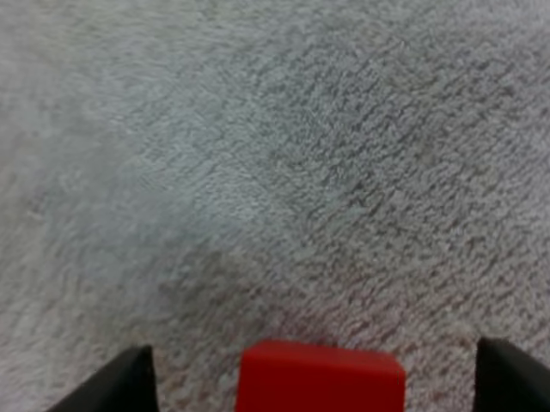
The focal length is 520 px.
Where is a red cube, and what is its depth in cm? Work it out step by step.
Position in the image: (287, 377)
Edges: (240, 376), (405, 376)
Size in the image = 405 - 240 = 165 px
True size: about 3.6 cm
Distance = focal length * true size / size in the image = 520 * 3.6 / 165 = 11.3 cm
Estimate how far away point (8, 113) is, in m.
0.18
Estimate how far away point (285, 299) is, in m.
0.16
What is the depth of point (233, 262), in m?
0.16
